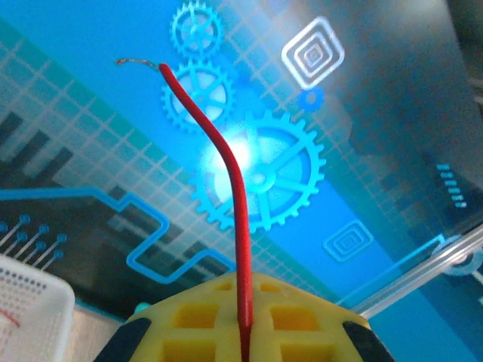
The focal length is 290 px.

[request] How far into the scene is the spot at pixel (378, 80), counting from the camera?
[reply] 21.4 inches
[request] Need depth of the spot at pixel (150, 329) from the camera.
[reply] 2.4 inches
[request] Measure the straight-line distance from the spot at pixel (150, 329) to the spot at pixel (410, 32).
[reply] 24.4 inches
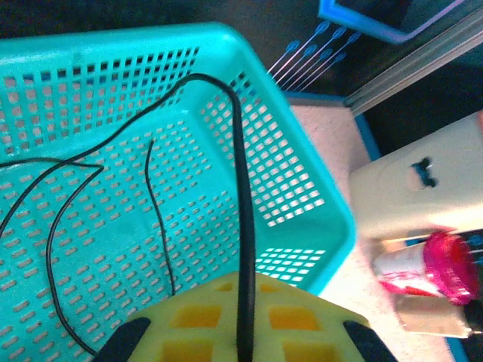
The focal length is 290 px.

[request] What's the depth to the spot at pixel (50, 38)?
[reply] 7.5 inches
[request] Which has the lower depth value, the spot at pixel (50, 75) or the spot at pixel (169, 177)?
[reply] The spot at pixel (50, 75)
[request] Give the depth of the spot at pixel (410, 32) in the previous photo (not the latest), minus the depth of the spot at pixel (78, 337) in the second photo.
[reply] 11.0 inches
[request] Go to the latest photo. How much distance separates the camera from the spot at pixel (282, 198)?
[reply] 13.4 inches
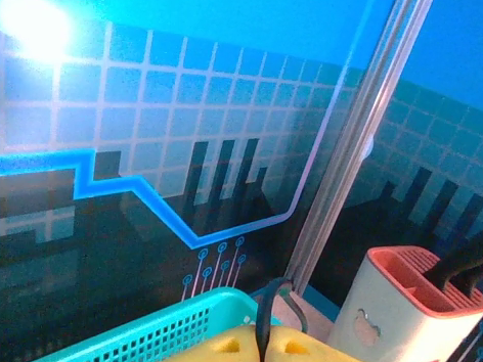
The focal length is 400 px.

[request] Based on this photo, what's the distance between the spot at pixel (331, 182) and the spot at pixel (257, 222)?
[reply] 6.4 inches
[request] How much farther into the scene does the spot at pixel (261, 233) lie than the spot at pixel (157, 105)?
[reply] 9.9 inches
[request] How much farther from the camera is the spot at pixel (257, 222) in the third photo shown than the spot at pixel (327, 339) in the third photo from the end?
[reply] 21.8 inches
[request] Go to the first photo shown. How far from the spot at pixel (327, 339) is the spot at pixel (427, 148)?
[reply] 28.4 inches
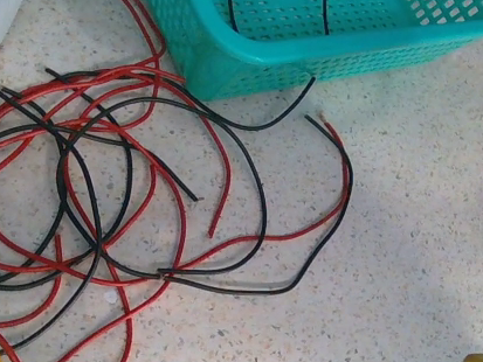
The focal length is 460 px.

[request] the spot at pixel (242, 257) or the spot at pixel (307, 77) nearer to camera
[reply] The spot at pixel (242, 257)
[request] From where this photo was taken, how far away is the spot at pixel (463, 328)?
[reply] 14.6 inches
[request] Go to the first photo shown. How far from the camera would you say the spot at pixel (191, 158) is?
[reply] 21.7 inches
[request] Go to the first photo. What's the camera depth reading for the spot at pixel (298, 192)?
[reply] 25.4 inches
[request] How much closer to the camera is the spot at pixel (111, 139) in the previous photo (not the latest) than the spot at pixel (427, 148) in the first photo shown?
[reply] 11.3 inches
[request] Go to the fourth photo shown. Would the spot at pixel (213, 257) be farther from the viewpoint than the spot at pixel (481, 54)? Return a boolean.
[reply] False
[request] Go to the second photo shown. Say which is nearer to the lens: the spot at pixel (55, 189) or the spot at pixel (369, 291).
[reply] The spot at pixel (55, 189)
